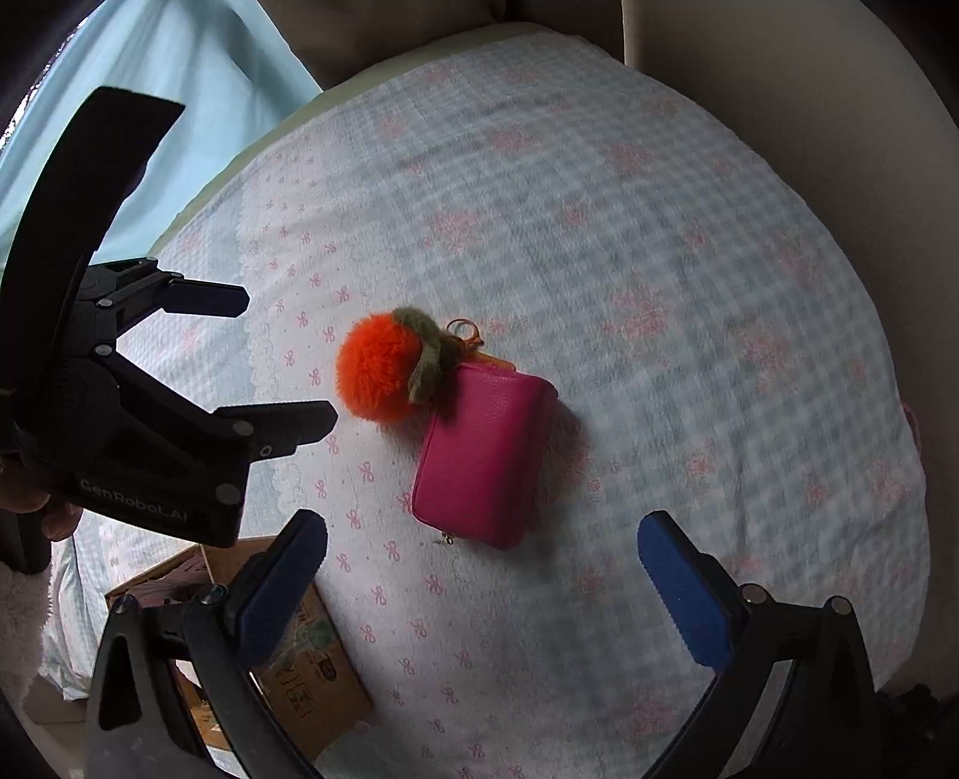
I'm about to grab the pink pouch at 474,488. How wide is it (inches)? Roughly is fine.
about 3 inches
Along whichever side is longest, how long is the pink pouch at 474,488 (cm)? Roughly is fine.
about 10 centimeters
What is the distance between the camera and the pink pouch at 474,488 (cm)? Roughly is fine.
about 20 centimeters
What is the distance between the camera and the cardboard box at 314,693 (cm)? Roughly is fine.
about 18 centimeters
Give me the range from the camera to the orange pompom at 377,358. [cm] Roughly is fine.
about 21 centimeters
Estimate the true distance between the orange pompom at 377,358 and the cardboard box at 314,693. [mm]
about 240 millimeters
